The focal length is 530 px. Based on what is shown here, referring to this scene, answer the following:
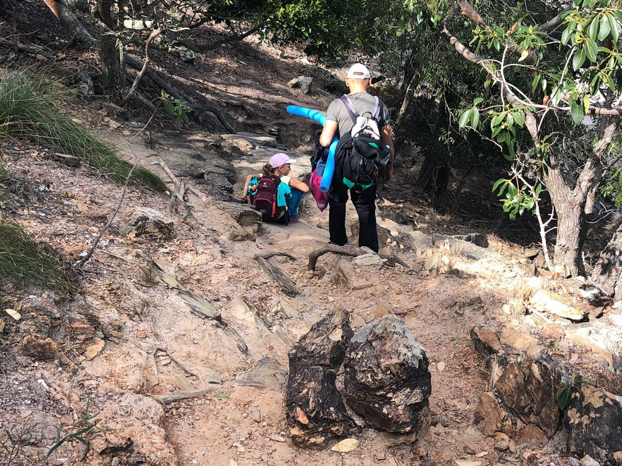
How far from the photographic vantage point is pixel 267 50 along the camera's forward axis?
17.3 m

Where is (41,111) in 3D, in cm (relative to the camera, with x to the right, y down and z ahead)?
(-262, -118, 523)

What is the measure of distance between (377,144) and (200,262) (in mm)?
1838

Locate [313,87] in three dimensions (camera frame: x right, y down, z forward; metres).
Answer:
(0.08, -4.41, 16.23)

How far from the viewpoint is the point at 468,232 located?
426 inches

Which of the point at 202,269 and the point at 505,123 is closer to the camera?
the point at 505,123

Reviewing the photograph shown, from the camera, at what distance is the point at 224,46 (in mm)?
15685

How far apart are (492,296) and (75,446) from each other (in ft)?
11.1

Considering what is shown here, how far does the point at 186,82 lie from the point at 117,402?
10.4 meters

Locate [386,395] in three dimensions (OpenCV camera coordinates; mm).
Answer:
(409, 879, 2884)

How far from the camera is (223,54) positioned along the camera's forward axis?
15.2 metres

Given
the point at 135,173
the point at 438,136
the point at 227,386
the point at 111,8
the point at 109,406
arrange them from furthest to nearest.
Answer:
the point at 438,136
the point at 111,8
the point at 135,173
the point at 227,386
the point at 109,406

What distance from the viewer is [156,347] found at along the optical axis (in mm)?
3346

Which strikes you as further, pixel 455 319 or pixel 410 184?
pixel 410 184

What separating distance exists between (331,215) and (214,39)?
11.0 metres

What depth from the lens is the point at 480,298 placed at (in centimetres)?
447

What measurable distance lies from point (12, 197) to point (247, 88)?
10.6 m

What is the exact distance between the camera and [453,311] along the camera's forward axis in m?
4.45

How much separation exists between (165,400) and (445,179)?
1099 cm

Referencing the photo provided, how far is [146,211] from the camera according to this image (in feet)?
15.6

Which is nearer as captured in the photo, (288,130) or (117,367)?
(117,367)

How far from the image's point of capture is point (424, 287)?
4.87 meters

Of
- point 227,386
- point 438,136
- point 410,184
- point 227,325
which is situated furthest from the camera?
point 410,184
